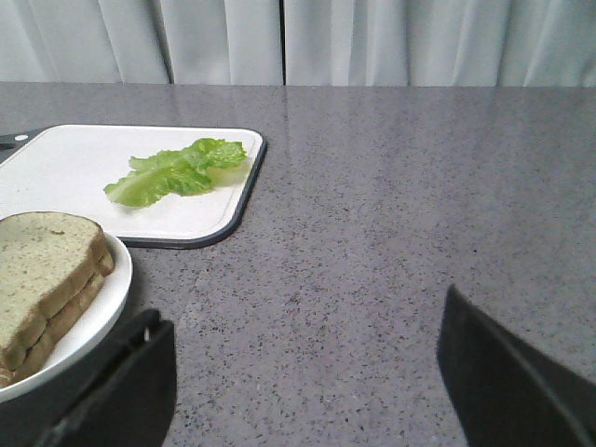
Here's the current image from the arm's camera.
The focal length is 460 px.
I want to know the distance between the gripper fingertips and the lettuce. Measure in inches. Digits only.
15.8
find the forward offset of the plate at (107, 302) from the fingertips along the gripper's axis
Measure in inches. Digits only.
8.3
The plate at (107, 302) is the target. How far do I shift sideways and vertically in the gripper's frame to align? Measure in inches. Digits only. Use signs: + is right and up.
[-5.9, -4.7]
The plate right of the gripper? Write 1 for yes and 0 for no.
0
